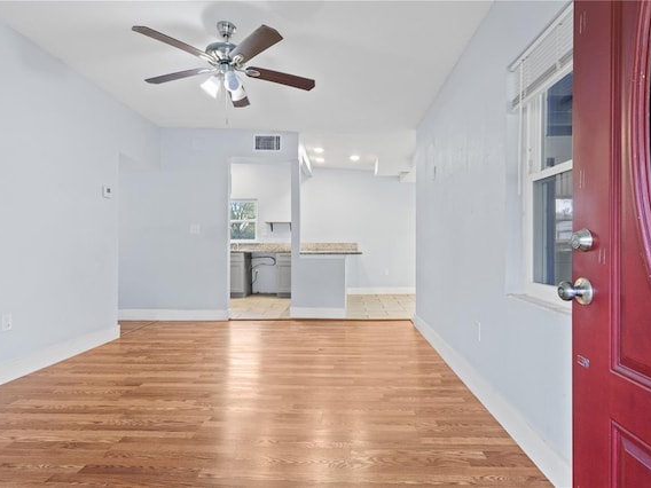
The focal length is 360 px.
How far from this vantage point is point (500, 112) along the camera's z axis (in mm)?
2091

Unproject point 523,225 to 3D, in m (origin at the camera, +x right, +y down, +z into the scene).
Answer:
(1.08, -0.10, 1.98)

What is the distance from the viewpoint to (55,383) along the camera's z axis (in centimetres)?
257

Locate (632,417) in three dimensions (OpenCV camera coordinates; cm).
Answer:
(54, 31, 65)

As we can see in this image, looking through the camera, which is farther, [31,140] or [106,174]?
[106,174]

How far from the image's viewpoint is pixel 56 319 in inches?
119

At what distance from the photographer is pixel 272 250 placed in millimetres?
6653

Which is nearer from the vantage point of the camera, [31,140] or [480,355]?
[480,355]

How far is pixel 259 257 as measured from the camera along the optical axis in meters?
7.12

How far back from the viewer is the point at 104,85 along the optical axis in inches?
137

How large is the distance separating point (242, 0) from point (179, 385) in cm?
256

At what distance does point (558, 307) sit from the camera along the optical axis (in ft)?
5.11

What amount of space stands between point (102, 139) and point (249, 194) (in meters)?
3.83

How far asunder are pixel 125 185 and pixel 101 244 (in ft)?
4.92

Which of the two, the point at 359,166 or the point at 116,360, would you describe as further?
the point at 359,166

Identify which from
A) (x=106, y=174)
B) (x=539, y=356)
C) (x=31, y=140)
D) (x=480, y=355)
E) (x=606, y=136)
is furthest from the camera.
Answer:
(x=106, y=174)

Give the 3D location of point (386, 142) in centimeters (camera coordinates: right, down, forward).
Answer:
(88, -146, 524)

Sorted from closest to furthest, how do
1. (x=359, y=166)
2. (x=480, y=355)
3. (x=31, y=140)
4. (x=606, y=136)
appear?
(x=606, y=136) → (x=480, y=355) → (x=31, y=140) → (x=359, y=166)

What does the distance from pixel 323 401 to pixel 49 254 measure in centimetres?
249

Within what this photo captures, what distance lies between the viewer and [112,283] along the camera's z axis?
12.3 feet

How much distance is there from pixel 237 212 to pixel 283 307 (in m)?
2.66

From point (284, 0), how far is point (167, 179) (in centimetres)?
322

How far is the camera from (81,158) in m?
3.31
